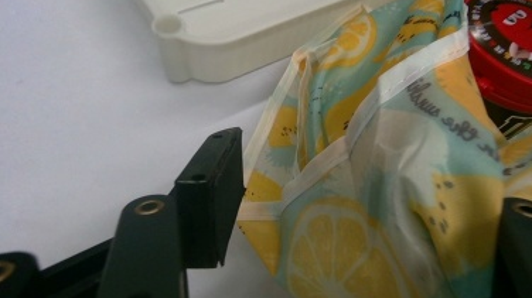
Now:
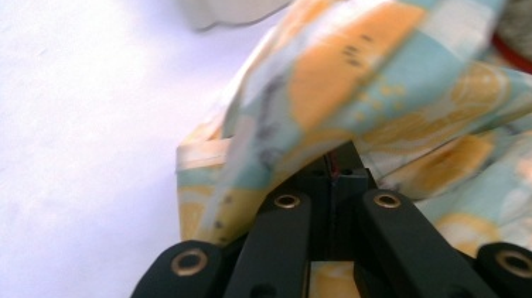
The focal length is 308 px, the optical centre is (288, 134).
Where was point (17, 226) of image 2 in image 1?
out of view
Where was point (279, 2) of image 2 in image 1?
[244, 71]
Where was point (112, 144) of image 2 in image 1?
[87, 174]
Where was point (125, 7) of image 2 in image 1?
[105, 53]
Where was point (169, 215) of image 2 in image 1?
hidden
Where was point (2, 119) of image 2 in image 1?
out of view
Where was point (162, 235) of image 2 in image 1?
hidden
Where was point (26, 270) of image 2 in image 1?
out of view
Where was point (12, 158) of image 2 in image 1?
out of view
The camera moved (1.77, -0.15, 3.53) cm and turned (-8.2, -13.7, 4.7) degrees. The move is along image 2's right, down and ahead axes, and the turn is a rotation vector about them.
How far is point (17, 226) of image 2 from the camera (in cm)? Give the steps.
In image 1: out of view, so can't triangulate
Depth by eye: about 12.2 cm
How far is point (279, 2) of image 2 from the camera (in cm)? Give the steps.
In image 1: (244, 71)
Lens distortion: small
Corrected for the turn = (244, 71) rotated by (8.2, 13.7, -4.7) degrees = (311, 25)
Disparity in x = 311 - 279 = 32 px
Pixels from centre = 311 - 288 = 23 px
Depth = (focal length * move right - pixels from centre * move ahead) / disparity = (308 * 1.77 - 23 * 3.53) / 32 = (545.16 - 81.19) / 32 = 463.97 / 32 = 14.5 cm
